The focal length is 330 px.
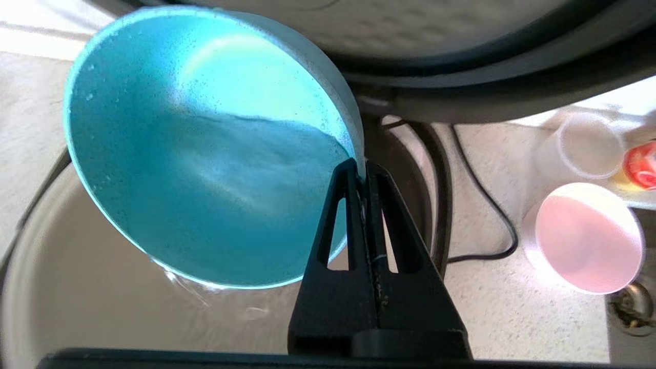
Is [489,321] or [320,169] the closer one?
[320,169]

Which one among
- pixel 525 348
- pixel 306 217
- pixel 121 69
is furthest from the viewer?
pixel 525 348

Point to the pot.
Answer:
(76,307)

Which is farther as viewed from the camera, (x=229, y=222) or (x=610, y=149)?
(x=610, y=149)

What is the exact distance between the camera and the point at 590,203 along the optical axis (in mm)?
439

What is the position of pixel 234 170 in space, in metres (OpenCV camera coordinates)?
(-0.052, -0.008, 0.182)

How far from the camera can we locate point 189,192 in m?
0.179

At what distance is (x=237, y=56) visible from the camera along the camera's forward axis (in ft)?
0.496

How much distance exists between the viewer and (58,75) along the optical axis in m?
0.422

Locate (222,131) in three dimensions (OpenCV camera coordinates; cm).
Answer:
(-5.7, -2.8, 17.4)

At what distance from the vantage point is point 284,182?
18.2 centimetres

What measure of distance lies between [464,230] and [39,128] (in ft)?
1.827

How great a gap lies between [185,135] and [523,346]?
17.16 inches

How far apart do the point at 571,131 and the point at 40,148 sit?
0.706 meters

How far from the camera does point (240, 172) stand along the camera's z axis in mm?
182

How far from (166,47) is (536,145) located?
51.6cm

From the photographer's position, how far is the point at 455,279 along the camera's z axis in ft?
1.351

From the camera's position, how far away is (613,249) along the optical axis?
426mm
